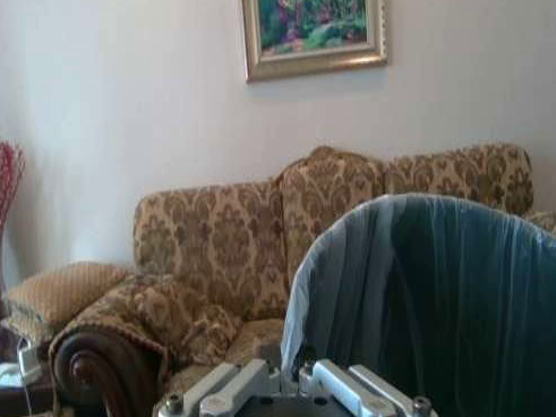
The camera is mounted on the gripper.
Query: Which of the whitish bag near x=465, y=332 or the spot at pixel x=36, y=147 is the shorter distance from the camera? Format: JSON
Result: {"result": "whitish bag near x=465, y=332"}
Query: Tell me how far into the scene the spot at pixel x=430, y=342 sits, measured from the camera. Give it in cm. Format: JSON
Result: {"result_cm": 27.8}
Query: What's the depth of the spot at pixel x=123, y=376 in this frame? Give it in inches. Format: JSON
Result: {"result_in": 47.5}
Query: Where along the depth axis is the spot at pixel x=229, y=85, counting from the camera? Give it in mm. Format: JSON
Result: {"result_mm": 2098}
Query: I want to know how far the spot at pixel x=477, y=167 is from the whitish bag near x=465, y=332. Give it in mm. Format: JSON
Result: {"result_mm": 1852}
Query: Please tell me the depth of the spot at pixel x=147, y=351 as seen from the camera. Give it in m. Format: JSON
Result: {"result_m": 1.272}
